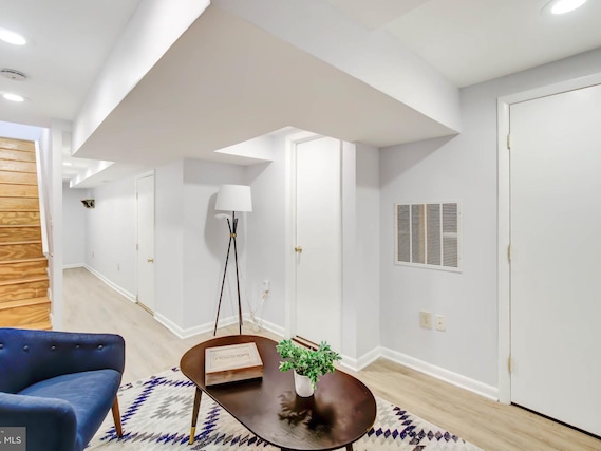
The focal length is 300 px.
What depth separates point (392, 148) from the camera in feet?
8.69

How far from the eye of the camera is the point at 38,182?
414 centimetres

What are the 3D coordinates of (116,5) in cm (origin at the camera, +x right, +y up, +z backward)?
(-86, 102, -136)

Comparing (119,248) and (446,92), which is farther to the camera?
(119,248)

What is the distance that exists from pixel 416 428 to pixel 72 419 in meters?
1.81

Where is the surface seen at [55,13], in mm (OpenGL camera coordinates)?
(-1164, 1008, -1375)

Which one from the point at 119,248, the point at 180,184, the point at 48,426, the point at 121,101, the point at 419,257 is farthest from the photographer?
the point at 119,248

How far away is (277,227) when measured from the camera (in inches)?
130

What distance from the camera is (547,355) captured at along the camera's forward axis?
1954 mm

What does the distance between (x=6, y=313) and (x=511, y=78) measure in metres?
4.74

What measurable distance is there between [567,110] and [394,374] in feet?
7.17

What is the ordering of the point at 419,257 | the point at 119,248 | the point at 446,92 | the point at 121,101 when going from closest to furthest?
the point at 121,101 < the point at 446,92 < the point at 419,257 < the point at 119,248

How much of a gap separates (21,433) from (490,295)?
8.54 feet

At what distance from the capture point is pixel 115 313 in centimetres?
402

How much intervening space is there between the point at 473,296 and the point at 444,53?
166 centimetres

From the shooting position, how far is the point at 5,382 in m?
1.43

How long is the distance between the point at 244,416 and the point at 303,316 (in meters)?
1.87

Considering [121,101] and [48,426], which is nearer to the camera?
[48,426]

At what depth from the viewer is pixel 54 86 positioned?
2.11 meters

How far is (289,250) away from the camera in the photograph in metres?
3.16

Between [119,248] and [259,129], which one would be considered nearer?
[259,129]

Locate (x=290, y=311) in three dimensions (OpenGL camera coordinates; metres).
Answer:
(-0.11, -0.91, -3.18)

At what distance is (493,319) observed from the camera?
7.06 feet
